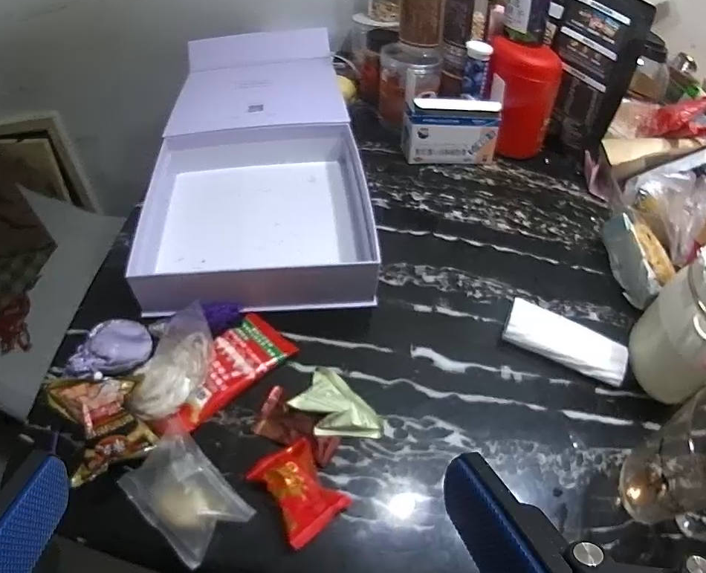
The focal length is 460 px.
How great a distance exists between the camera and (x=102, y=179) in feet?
3.269

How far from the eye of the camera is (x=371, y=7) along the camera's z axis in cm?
62.3

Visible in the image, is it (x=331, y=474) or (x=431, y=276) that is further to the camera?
(x=431, y=276)

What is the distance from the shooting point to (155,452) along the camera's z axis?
0.958ft

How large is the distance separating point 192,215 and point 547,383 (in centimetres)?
40.5

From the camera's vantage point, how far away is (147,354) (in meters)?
0.356

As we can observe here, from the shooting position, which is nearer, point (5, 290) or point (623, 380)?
point (623, 380)

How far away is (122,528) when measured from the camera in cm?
28.0

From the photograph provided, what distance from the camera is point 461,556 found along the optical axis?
11.46 inches

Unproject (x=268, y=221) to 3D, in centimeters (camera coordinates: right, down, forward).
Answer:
(-8.9, -7.0, 48.2)

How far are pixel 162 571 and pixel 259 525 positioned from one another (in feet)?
0.274

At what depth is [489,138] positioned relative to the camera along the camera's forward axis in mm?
548

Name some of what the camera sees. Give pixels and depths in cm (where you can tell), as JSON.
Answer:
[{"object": "clear zip bag", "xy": [184, 493]}, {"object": "cream pot", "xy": [701, 322]}, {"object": "black marble table", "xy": [459, 288], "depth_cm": 44.5}, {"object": "white wrapped roll", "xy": [563, 344], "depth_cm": 38.8}, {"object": "red packet", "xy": [299, 485], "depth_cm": 28.9}, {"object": "glass jug", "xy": [690, 474]}]

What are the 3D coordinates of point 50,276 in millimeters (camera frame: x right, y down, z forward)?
(-600, -28, 776)

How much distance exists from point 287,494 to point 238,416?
0.291 feet

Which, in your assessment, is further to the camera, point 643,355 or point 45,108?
point 45,108

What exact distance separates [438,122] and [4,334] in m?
0.821

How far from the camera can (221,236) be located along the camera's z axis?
0.465 meters
